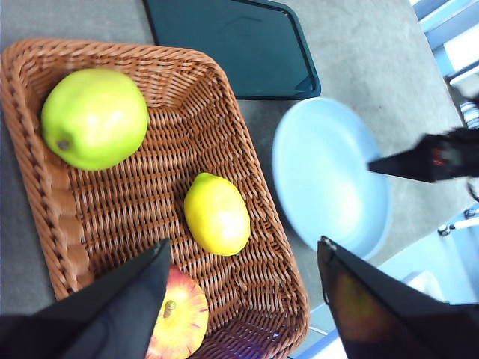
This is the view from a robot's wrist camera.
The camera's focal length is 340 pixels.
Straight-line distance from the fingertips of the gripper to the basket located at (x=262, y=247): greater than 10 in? no
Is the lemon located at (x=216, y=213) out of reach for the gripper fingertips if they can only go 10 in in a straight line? no
